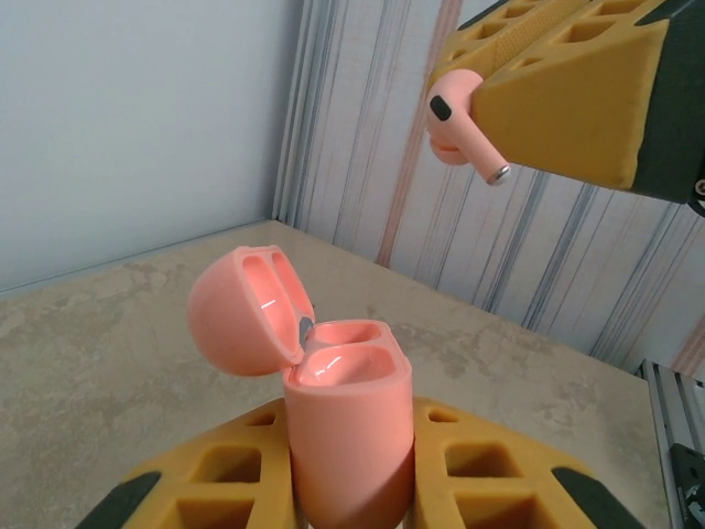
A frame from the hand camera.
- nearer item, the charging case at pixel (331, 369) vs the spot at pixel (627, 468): the charging case at pixel (331, 369)
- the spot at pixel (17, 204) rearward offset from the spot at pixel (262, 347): 19 in
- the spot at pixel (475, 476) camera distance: 3 in
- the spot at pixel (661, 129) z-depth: 4 in
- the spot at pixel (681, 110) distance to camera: 4 in
